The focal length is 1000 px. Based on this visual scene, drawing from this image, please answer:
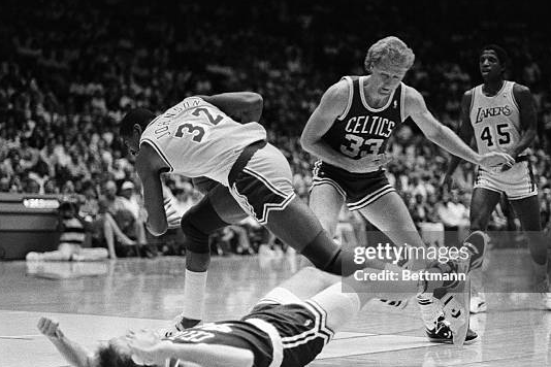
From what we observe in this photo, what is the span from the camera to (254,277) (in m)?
11.8

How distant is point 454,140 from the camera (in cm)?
636

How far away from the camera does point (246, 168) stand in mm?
5104

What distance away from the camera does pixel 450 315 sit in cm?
605

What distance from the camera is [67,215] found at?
1405 cm

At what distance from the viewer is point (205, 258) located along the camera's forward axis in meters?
6.01

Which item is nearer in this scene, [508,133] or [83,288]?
[508,133]

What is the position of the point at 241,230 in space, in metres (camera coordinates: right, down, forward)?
(-0.60, 0.83, 17.81)

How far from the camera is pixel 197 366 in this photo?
410 cm

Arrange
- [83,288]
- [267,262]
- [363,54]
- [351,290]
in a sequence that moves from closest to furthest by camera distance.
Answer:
[351,290]
[83,288]
[267,262]
[363,54]

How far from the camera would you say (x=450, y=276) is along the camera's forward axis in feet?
18.6

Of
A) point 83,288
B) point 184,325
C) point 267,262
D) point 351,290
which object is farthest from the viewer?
point 267,262

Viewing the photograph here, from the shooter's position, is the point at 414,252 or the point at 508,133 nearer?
the point at 414,252

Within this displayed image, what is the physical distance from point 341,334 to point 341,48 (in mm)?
21956

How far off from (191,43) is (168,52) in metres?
0.72

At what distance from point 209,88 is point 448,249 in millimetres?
17591

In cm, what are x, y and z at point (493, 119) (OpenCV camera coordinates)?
(181, -53, 829)

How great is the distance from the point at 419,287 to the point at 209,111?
1442 mm

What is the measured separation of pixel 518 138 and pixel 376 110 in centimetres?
264

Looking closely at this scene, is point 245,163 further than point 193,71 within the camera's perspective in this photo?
No

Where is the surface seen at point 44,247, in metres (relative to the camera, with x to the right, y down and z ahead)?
(-3.38, 0.95, 14.74)

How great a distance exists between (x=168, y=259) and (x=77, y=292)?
20.1 feet

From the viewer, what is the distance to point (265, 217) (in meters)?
5.06
